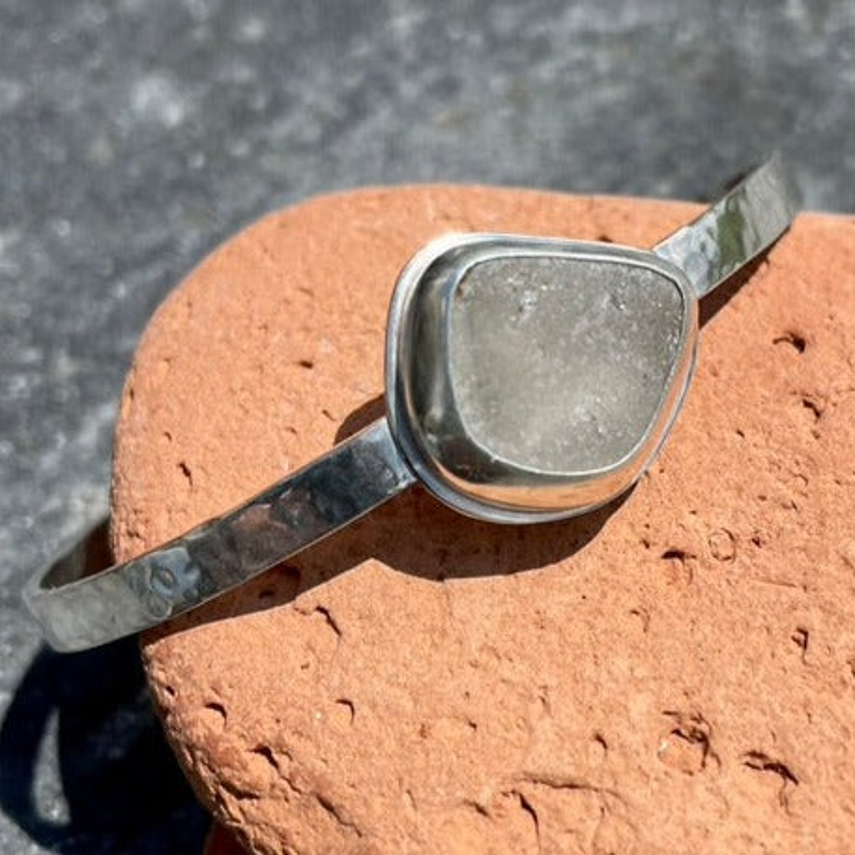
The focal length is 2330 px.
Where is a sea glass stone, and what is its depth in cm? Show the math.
Location: (562, 358)
Opposite edges: (451, 382), (681, 333)
Apparent size = √((681 - 451)² + (382 - 333)²) = 235 px
Actual size ≈ 1.6 cm
Distance = focal length · actual size / apparent size = 2330 · 1.6 / 235 = 15.9 cm
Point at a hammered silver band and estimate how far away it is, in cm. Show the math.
Location: (345, 472)
Opposite edges: (53, 646), (794, 197)
Apparent size = √((794 - 53)² + (646 - 197)²) = 866 px
Actual size ≈ 6.2 cm
Distance = focal length · actual size / apparent size = 2330 · 6.2 / 866 = 16.7 cm
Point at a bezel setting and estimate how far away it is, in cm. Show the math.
Location: (446, 421)
Opposite edges: (397, 287), (625, 489)
Apparent size = √((625 - 397)² + (489 - 287)²) = 305 px
Actual size ≈ 2.1 cm
Distance = focal length · actual size / apparent size = 2330 · 2.1 / 305 = 16.0 cm
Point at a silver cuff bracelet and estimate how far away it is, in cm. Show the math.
Location: (468, 405)
Opposite edges: (53, 646), (794, 214)
Apparent size = √((794 - 53)² + (646 - 214)²) = 858 px
Actual size ≈ 5.9 cm
Distance = focal length · actual size / apparent size = 2330 · 5.9 / 858 = 16.0 cm
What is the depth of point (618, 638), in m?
0.16
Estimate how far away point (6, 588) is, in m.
0.21
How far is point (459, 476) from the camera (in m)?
0.16
